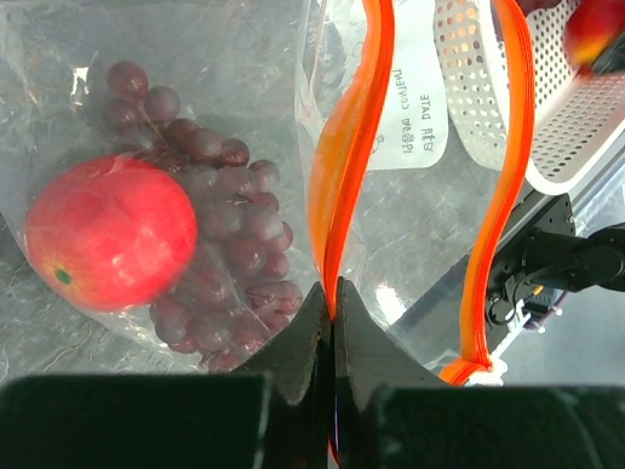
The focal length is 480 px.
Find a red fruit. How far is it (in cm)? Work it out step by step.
Pixel: (112, 227)
Opposite edges: (55, 289), (169, 176)
Size in the image = sqrt((169 - 55)^2 + (289 - 176)^2) = 161 px
Real size: about 7.7 cm
Depth = focal length * real size / size in the image = 480 * 7.7 / 161 = 23.0 cm
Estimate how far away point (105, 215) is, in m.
0.221
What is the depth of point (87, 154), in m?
0.277
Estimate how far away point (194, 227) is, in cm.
25.8
